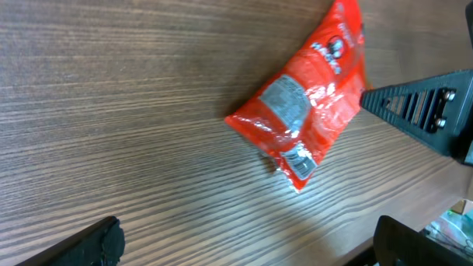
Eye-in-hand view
gripper needs to avoid the white printed label @ <283, 97> — move left or right?
Left.
Does the bag @ <292, 120> have to be pushed rightward to align with the gripper, assuming the gripper remains in place? Return a boolean.
False
what vertical direction in the picture gets the gripper away from the white printed label @ <283, 97>, down or up?
Down.
